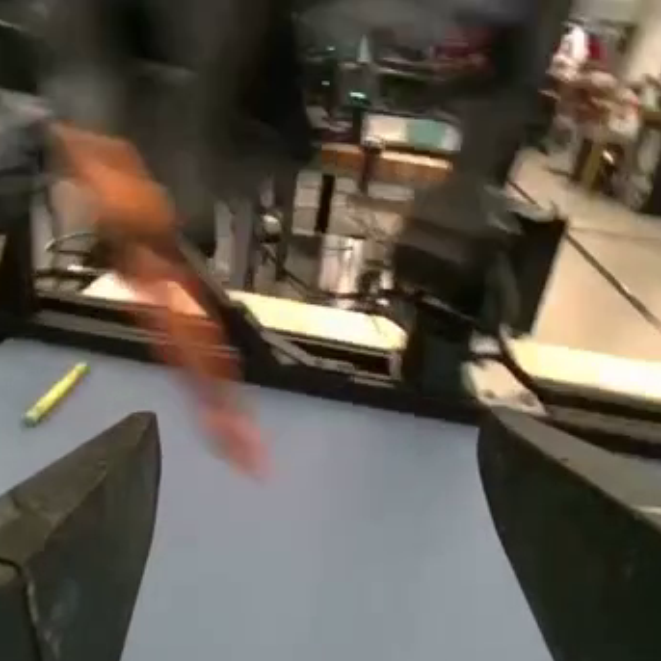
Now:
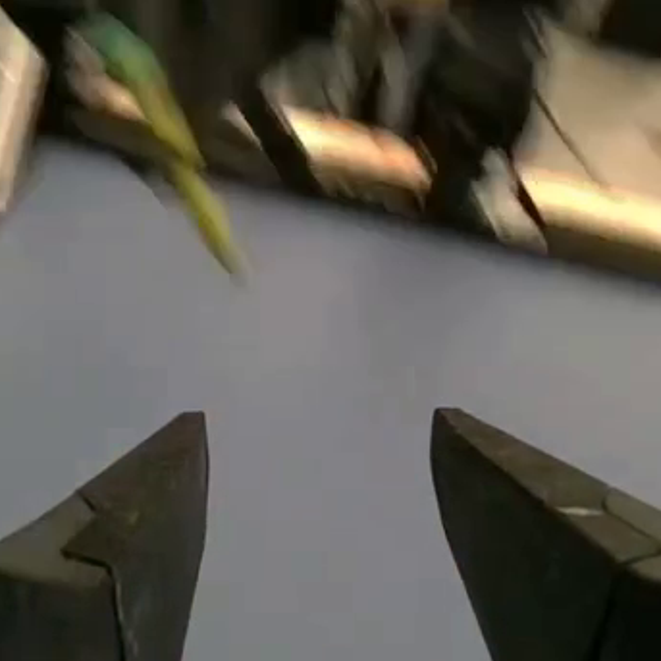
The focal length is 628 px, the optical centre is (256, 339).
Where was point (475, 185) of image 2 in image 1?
[453, 350]
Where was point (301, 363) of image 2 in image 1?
[207, 566]
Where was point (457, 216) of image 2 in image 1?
[440, 388]
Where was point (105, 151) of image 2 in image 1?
[63, 331]
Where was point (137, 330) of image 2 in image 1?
hidden
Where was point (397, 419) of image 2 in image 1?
[314, 644]
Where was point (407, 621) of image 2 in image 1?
out of view
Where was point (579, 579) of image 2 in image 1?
on the gripper
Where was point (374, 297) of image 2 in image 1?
[322, 483]
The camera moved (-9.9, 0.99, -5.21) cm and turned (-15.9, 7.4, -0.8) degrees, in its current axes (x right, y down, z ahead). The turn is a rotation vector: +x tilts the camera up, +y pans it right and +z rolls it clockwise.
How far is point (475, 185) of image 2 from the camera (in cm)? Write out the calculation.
Match in image 1: (453, 350)
Lens distortion: small
Corrected for the turn = (453, 350) rotated by (15.9, -7.4, 0.8) degrees = (373, 176)
Shift in x = 373 − 475 = -102 px
Pixels from centre = 373 − 256 = 117 px
Depth = (focal length × move right − pixels from centre × move ahead) / shift = (628 × (-9.9) − 117 × (-5.21)) / (-102) = (-6217.2 − (-609.57)) / (-102) = -5607.63 / (-102) = 55.0 cm
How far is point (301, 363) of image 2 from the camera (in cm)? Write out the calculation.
Match in image 1: (207, 566)
Lens distortion: small
Corrected for the turn = (207, 566) rotated by (15.9, -7.4, 0.8) degrees = (127, 384)
Shift in x = 127 − 301 = -174 px
Pixels from centre = 127 − 256 = -129 px
Depth = (focal length × move right − pixels from centre × move ahead) / shift = (628 × (-9.9) − (-129) × (-5.21)) / (-174) = (-6217.2 − 672.09) / (-174) = -6889.29 / (-174) = 39.6 cm
